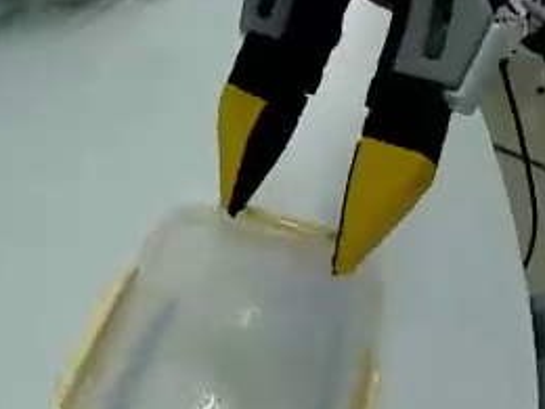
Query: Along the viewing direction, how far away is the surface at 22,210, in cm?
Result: Around 28.8cm
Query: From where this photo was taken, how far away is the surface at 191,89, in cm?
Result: Around 42.1cm
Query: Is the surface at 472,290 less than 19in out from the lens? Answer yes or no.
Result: Yes
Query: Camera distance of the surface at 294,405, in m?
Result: Around 0.224m
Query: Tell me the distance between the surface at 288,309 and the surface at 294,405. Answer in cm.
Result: Around 6.2cm
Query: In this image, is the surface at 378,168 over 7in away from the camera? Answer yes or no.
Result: No
